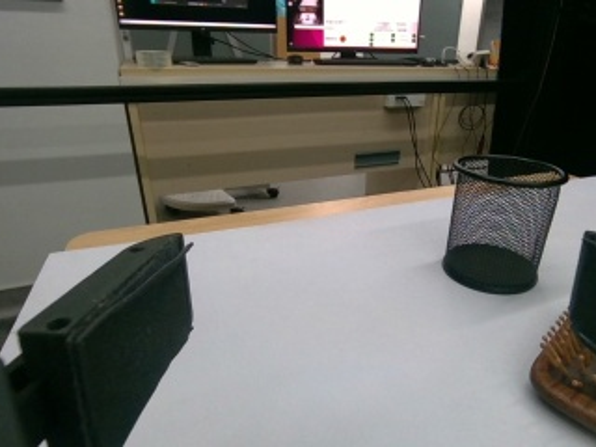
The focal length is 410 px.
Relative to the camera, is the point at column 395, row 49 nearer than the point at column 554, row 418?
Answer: no
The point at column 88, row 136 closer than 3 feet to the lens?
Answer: no
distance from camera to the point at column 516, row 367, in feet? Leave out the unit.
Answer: 0.8
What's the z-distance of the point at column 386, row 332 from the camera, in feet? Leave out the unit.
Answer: 0.9
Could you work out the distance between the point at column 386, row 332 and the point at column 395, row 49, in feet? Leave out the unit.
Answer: 5.8
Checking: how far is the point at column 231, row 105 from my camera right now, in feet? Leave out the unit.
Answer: 4.6
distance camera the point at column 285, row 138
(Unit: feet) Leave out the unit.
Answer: 5.0
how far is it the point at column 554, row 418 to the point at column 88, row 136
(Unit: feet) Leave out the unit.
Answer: 4.6
